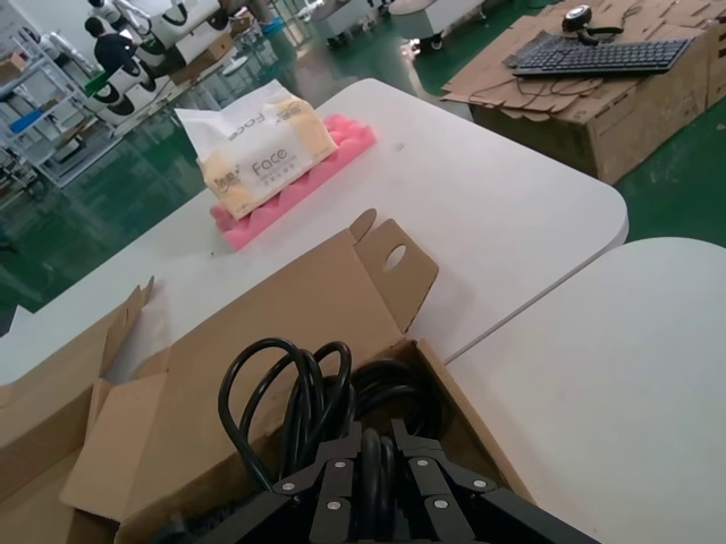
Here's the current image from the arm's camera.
can see the keyboard: yes
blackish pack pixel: not in frame
